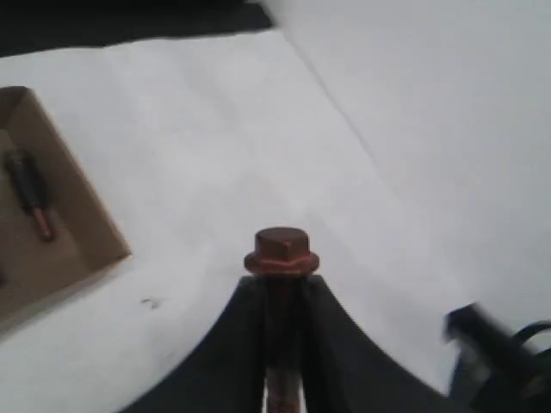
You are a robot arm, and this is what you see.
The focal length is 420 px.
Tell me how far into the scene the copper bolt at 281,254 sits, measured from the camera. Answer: 4.2 in
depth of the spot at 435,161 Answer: 24.5 in
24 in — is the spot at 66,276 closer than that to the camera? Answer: Yes
